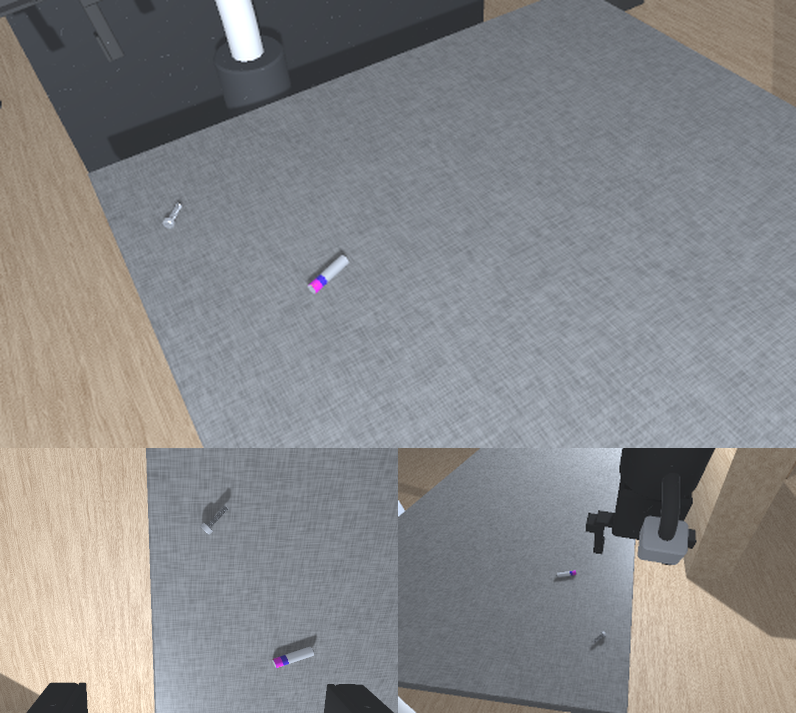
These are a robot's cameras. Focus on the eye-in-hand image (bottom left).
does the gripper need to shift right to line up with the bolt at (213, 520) Yep
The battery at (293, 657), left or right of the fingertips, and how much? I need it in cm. 11.7 centimeters to the right
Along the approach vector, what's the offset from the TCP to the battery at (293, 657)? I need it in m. 0.218 meters
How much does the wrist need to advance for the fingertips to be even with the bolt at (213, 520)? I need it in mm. 181 millimeters
